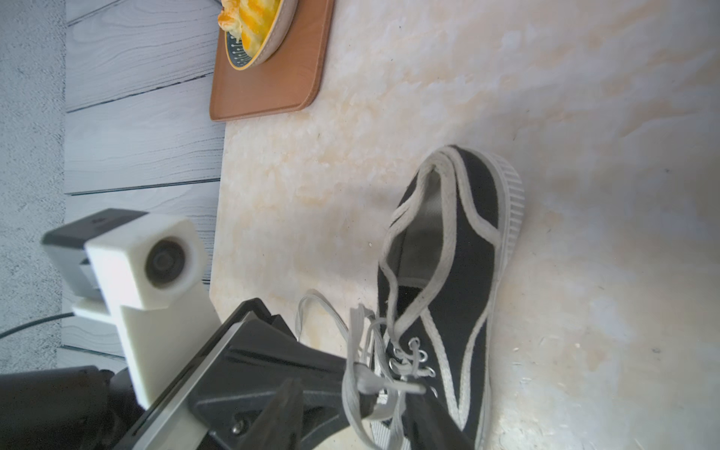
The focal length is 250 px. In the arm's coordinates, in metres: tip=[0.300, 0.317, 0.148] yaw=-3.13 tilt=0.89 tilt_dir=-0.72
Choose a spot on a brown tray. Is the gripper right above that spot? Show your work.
Brown tray: pixel (276, 88)
Where the gripper would land: (436, 341)
Gap right in the picture ≈ -0.266 m
Gap up in the picture ≈ 0.285 m
Picture right, in the arm's axes = (cos(yaw), sin(yaw)) = (cos(-3.13), sin(-3.13)) = (-1.000, -0.012)
Picture up, in the arm's axes = (-sin(yaw), cos(yaw)) = (0.012, -1.000)
Move = gap right × picture right + gap up × picture up = -0.266 × (-1.000, -0.012) + 0.285 × (0.012, -1.000) = (0.269, -0.282) m
New position = tip + move = (0.300, 0.317) + (0.269, -0.282) = (0.569, 0.035) m
Distance to move = √(0.269² + (-0.282)²) = 0.390 m
Lined up (within 0.02 m)? 0.390 ≥ 0.02, so no
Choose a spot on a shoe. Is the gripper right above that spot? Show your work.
Shoe: pixel (456, 221)
Where the gripper would land: (436, 341)
Gap right in the picture ≈ 0.016 m
Gap up in the picture ≈ 0.063 m
Picture right, in the arm's axes = (cos(yaw), sin(yaw)) = (cos(-3.13), sin(-3.13)) = (-1.000, -0.012)
Picture up, in the arm's axes = (-sin(yaw), cos(yaw)) = (0.012, -1.000)
Move = gap right × picture right + gap up × picture up = 0.016 × (-1.000, -0.012) + 0.063 × (0.012, -1.000) = (-0.015, -0.063) m
New position = tip + move = (0.300, 0.317) + (-0.015, -0.063) = (0.285, 0.254) m
Distance to move = √((-0.015)² + (-0.063)²) = 0.065 m
Lined up (within 0.02 m)? 0.065 ≥ 0.02, so no
